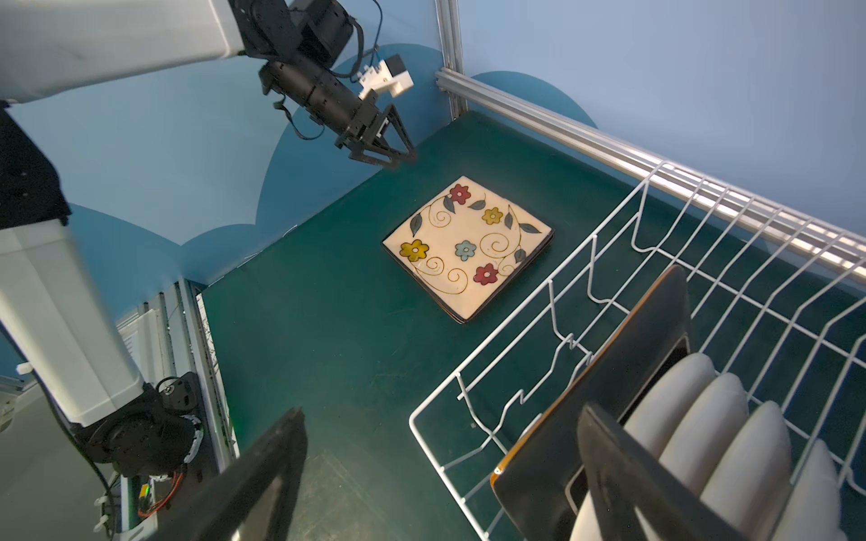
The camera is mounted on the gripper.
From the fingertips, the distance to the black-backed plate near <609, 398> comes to 15.7 cm.
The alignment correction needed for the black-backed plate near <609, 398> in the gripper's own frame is 11.4 cm right and 8.2 cm down.
